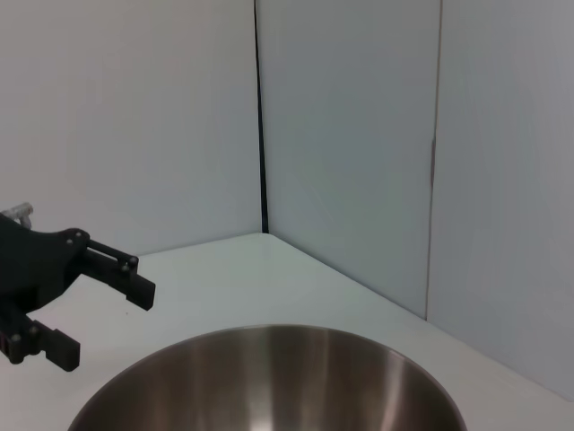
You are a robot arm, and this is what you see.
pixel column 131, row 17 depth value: 74.3 centimeters
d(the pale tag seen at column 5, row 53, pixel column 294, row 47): not in the image
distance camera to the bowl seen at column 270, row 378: 40.2 centimeters
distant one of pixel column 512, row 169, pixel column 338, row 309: pixel column 338, row 309
